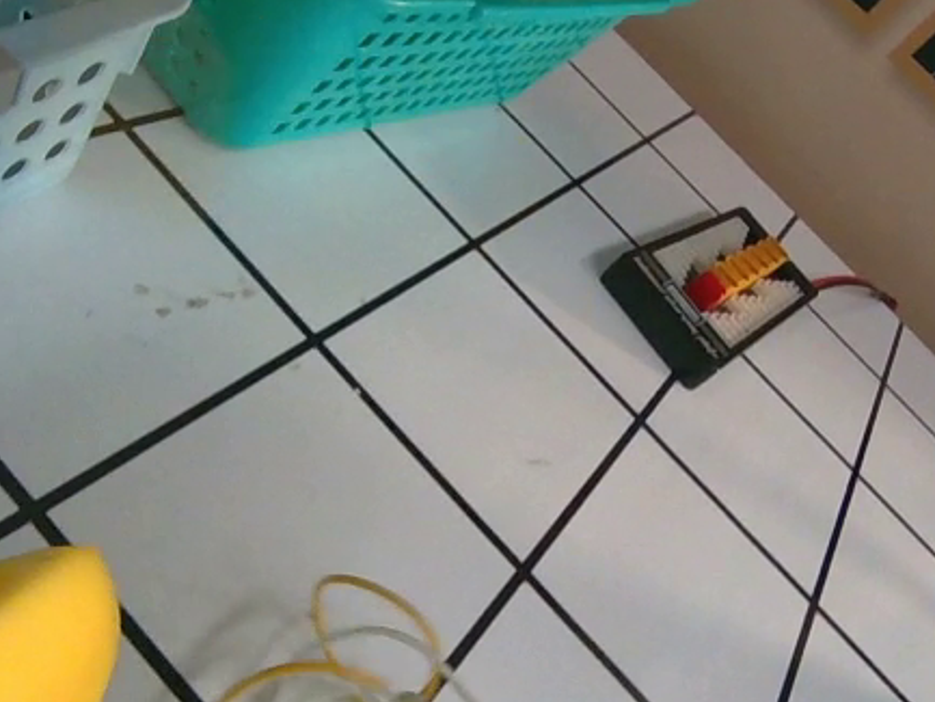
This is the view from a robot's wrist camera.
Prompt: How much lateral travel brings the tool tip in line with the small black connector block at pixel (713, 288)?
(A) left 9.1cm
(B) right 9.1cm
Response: B

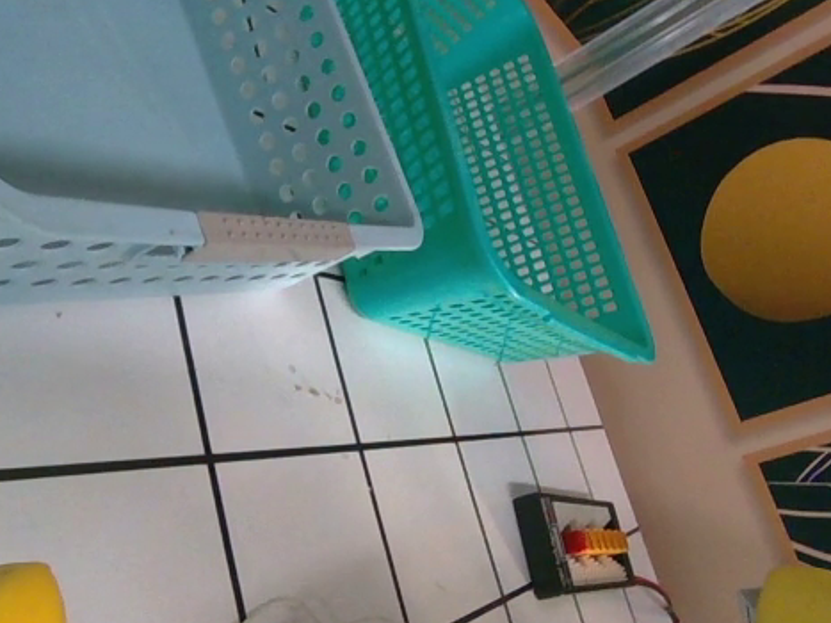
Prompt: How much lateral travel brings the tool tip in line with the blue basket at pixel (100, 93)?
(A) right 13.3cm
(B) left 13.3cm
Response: B

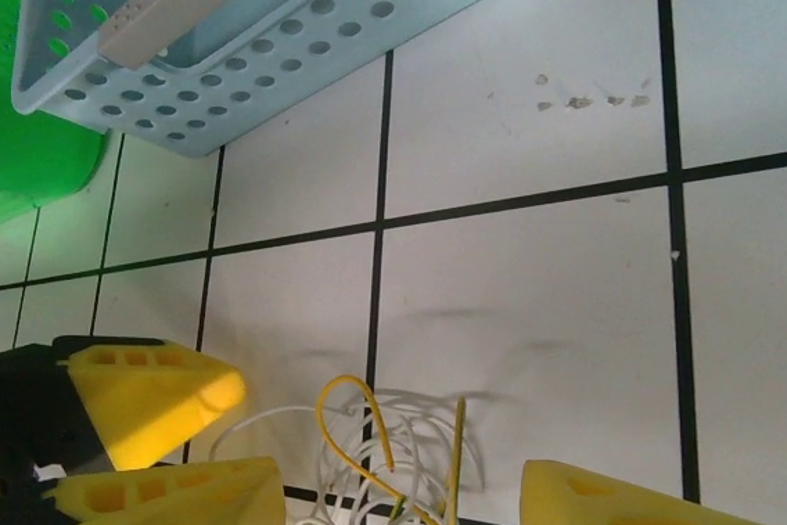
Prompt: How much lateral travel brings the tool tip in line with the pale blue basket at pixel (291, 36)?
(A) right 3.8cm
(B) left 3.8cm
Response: B

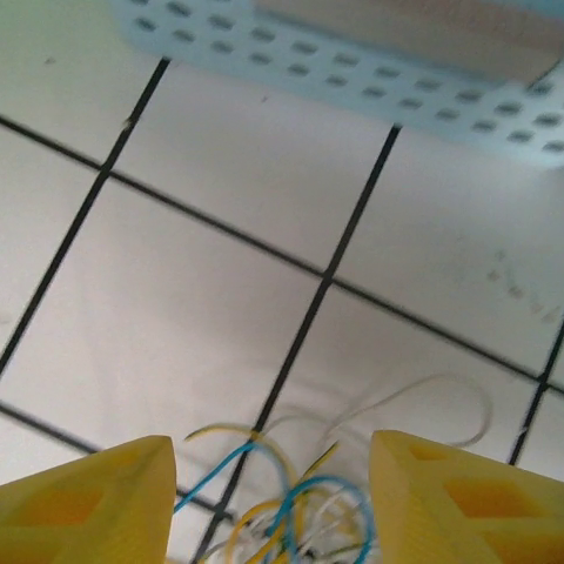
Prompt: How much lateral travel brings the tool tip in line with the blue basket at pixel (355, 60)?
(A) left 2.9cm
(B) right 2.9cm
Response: B

